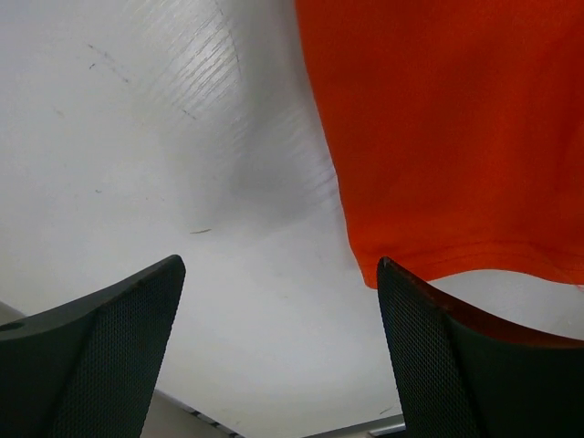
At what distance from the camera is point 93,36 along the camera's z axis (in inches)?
5.59

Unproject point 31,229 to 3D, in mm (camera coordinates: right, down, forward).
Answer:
(-156, 6, 211)

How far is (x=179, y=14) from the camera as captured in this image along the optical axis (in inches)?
5.28

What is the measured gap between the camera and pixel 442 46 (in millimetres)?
130

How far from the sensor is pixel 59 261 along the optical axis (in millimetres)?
226

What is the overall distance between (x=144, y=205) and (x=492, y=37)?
17.5cm

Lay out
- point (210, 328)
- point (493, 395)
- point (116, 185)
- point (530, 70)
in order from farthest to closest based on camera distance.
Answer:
point (210, 328), point (116, 185), point (530, 70), point (493, 395)

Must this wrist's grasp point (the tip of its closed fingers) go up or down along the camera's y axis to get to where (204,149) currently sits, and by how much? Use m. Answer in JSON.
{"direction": "up", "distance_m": 0.050}

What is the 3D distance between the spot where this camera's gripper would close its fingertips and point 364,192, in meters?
0.054

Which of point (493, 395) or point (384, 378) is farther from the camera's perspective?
point (384, 378)

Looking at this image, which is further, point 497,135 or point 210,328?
point 210,328

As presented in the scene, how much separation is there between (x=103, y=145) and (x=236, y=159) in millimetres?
66

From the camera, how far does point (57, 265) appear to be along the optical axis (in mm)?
228

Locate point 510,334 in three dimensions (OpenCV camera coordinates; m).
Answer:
(0.044, 0.023, 0.071)

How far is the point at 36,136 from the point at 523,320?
294mm

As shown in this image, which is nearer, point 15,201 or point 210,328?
point 15,201

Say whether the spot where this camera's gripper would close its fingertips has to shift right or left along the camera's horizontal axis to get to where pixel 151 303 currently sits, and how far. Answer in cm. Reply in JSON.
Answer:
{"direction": "left", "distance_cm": 4.0}

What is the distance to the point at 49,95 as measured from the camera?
15.9 centimetres

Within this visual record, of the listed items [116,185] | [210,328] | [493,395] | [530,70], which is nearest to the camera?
[493,395]

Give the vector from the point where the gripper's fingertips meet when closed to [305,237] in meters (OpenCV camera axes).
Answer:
(0.014, -0.007, 0.045)

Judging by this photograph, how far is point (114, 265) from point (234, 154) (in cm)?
11.8

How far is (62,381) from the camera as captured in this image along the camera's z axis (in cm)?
7.2

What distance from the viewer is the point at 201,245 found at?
0.676 feet

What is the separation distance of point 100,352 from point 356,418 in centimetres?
29.7

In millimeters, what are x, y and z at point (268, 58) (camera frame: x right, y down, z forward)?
(-9, -64, 141)

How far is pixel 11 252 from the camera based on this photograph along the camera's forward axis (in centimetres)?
22.4

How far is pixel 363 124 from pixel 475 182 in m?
0.060
